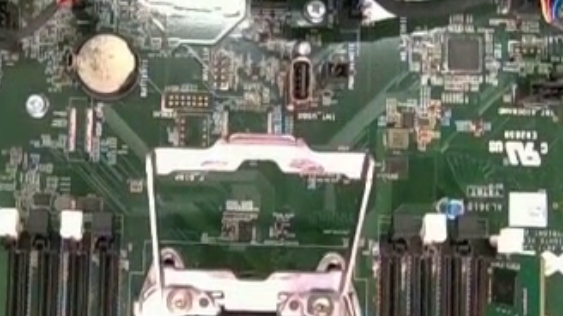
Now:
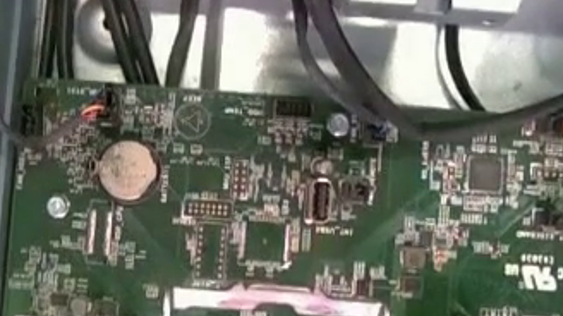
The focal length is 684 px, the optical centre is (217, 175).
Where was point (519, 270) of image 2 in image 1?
[503, 147]
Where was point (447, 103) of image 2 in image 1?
out of view
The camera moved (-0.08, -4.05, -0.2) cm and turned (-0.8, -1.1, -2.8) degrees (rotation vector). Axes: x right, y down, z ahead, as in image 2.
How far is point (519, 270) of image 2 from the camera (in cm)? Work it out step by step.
Same point in image 1: (503, 147)
Lens distortion: small
Corrected for the turn = (503, 147) rotated by (0.8, 1.1, 2.8) degrees = (520, 152)
Disparity in y = 152 - 270 = -118 px
Pixels from centre = 152 - 175 = -23 px
Depth = (focal length * move down - pixels from centre * move ahead) / disparity = (684 * (-4.05) - (-23) * (-0.2)) / (-118) = (-2770.2 - 4.6) / (-118) = -2774.8 / (-118) = 23.5 cm
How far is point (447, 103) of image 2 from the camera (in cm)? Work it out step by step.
Same point in image 1: out of view, so can't triangulate
Estimated depth ≈ 24.8 cm
